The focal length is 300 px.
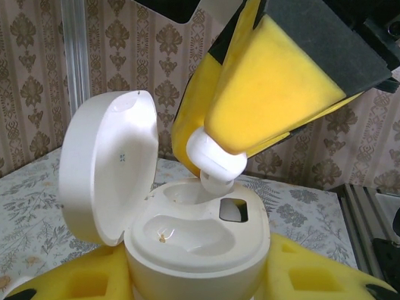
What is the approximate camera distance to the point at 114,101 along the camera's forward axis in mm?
71

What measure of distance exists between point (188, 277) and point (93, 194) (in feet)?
0.09

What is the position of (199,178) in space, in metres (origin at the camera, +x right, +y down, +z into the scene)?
(0.000, 0.010, 0.106)

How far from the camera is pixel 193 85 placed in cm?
14.3

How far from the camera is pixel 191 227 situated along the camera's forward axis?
0.267ft

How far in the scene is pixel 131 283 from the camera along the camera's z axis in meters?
0.07

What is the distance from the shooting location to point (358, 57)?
98 mm

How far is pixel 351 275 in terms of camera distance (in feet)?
0.22

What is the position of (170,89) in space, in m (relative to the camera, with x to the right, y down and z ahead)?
(-0.077, -0.157, 0.757)

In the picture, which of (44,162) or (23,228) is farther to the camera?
(44,162)

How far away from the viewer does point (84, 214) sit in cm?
6.2

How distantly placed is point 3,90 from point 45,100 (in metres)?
0.12

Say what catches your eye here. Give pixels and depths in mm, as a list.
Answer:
- white earbud (215, 161): 94 mm
- white charging case (199, 260): 66 mm

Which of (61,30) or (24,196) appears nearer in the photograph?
(24,196)

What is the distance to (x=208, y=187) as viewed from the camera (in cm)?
9.9

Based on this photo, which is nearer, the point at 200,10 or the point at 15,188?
the point at 15,188

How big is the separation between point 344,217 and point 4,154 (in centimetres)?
73.4

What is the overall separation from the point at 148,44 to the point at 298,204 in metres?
0.52
